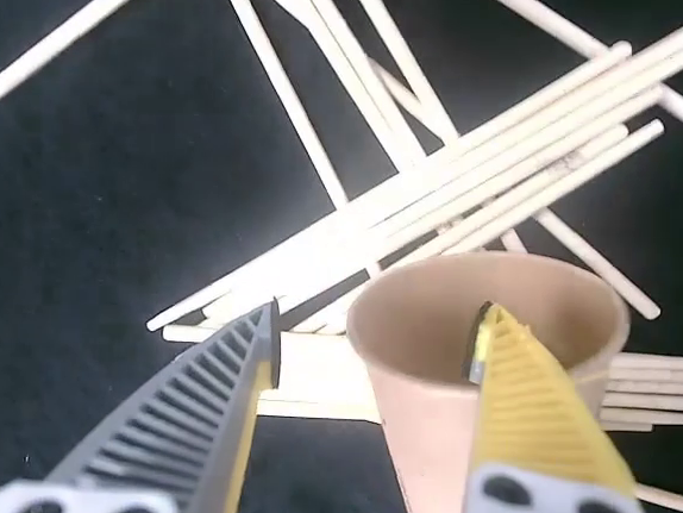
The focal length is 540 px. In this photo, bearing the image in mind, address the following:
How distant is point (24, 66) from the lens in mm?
196

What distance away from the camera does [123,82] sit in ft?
0.643

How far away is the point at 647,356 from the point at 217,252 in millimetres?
166

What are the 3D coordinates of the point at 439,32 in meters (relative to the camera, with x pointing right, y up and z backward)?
(0.034, 0.078, -0.188)

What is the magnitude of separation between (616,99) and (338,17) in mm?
98

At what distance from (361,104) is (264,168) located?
4.2 cm

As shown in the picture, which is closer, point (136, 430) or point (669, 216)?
point (136, 430)

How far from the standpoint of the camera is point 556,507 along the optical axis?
7.5 cm

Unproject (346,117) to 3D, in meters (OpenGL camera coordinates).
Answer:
(0.002, 0.051, -0.196)

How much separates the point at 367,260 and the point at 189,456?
126 millimetres

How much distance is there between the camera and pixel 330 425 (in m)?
0.222

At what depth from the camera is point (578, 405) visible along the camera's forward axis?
0.098 meters

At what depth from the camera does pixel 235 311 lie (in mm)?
211

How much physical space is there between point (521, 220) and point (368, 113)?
67 mm

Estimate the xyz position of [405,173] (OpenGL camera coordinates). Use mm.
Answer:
(23, 30, -196)

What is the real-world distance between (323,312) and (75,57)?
0.131 m

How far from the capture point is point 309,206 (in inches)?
7.94

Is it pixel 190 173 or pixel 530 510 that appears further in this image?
pixel 190 173

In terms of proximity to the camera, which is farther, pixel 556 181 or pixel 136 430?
pixel 556 181

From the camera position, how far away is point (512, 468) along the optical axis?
0.268 feet

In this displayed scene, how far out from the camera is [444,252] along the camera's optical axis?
0.651 ft
